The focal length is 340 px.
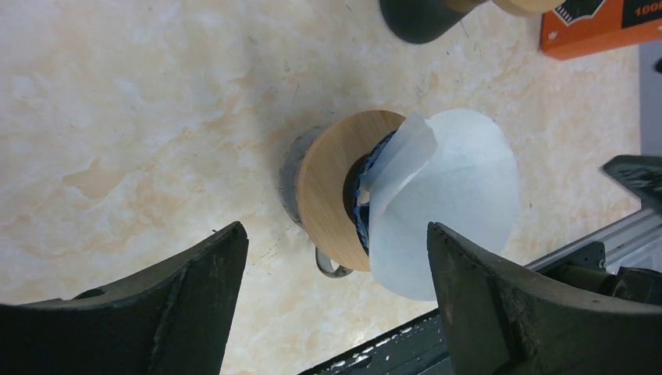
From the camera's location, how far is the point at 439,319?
0.43 meters

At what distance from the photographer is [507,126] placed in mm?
445

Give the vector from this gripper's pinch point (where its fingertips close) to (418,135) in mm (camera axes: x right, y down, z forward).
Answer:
(42, -46, 24)

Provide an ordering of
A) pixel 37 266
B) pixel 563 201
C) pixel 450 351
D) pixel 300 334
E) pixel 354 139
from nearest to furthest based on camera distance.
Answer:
1. pixel 450 351
2. pixel 354 139
3. pixel 37 266
4. pixel 300 334
5. pixel 563 201

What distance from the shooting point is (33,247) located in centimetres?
25.6

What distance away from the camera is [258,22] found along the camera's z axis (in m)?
0.31

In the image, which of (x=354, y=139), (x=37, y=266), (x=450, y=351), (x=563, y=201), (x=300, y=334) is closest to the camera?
(x=450, y=351)

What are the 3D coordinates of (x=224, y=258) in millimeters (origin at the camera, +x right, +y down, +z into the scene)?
(-39, 25, 118)

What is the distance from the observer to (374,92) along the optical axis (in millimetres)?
361

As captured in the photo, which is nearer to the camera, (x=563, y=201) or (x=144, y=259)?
(x=144, y=259)

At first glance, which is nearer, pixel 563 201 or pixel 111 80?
pixel 111 80

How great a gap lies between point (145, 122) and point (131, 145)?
0.073ft

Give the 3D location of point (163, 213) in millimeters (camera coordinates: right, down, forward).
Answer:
(-150, 22, 290)

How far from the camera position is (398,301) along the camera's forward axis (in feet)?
1.32

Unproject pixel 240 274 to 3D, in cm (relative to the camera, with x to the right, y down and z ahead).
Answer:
(-4.0, 3.6, 13.9)

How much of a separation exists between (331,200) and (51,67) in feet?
0.76

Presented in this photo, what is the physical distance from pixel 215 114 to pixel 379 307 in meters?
0.27

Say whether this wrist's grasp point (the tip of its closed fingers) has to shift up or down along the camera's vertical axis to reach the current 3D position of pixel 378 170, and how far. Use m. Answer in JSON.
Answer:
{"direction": "up", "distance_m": 0.028}

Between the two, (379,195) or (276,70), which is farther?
(276,70)

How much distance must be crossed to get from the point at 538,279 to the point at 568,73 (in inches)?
20.69

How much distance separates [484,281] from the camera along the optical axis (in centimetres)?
9.2

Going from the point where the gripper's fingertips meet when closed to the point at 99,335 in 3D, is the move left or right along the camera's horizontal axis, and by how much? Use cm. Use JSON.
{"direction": "left", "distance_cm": 4.0}

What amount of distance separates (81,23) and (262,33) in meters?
0.14

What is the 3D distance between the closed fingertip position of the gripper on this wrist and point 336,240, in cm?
9.3

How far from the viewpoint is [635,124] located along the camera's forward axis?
0.57 metres

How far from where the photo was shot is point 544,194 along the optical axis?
489 mm

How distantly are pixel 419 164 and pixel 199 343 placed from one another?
11.8 cm
